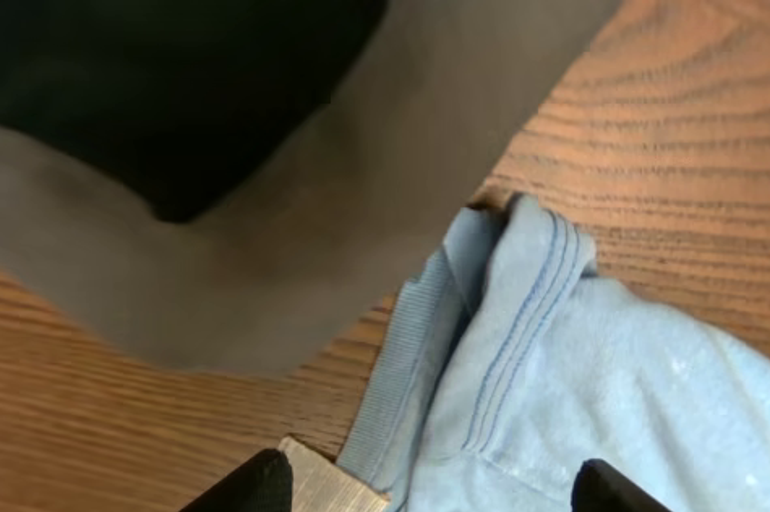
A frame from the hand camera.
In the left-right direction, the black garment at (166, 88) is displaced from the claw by 6 centimeters left.
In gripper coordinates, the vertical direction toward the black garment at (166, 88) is up.
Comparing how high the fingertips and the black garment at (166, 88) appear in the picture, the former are lower.
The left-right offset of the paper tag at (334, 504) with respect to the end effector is 4 centimeters left.
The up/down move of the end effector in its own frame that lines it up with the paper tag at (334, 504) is 9 centimeters down.
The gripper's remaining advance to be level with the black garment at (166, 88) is 5 centimeters.
